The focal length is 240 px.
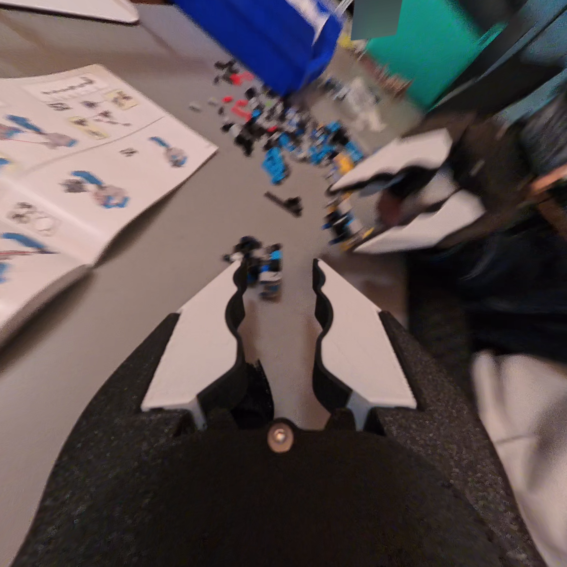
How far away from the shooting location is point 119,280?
0.510ft

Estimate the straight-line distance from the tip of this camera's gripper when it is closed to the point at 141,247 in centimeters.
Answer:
10.5

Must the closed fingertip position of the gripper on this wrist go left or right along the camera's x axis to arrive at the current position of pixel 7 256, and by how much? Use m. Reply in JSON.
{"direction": "left", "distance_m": 0.137}

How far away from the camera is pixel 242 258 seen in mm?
199

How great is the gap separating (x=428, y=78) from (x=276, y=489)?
1.464 metres

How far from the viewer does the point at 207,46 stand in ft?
1.150

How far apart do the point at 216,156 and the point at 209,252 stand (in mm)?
125

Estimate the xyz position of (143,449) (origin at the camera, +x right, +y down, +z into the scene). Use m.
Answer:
(-0.031, 0.037, 0.053)

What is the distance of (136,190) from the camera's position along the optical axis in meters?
0.180

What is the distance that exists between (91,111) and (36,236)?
12.9cm

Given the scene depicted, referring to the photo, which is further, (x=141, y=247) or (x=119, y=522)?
(x=141, y=247)

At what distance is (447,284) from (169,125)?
0.401m

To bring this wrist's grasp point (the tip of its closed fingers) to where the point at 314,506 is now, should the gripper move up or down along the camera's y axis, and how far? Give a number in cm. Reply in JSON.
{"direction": "down", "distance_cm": 5.4}

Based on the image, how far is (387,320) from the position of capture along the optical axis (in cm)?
8.9

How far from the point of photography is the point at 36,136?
15.8cm

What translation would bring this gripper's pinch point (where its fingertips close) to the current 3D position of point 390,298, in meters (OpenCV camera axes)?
(0.135, 0.033, 0.147)

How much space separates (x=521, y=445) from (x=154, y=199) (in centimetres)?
44.6

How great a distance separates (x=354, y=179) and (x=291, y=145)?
0.217 metres

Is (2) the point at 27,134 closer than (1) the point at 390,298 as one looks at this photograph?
Yes

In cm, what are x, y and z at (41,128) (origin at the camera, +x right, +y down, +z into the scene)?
(-16.6, -10.7, 16.3)

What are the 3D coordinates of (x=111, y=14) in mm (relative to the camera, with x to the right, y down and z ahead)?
(-193, -301, 266)

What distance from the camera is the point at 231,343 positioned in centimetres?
7.9

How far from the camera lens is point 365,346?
7.8cm

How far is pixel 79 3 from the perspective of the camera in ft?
0.813

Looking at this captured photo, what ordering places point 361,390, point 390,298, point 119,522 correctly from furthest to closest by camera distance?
point 390,298 > point 361,390 > point 119,522

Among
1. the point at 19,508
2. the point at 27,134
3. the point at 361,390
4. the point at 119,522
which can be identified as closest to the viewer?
the point at 119,522

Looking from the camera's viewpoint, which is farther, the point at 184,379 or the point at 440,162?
the point at 440,162
